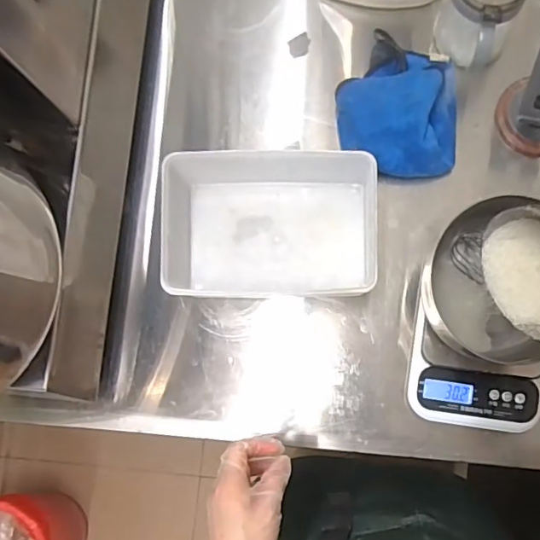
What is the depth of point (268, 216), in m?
0.53
